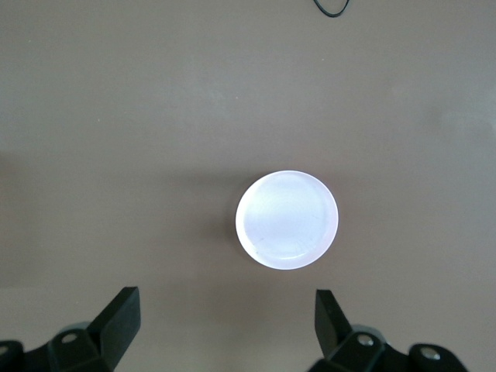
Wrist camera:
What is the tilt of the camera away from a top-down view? 10 degrees.
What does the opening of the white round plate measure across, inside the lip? 6.8 in.
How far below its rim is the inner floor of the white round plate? 0.4 in.
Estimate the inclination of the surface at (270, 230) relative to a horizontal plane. 1 degree.
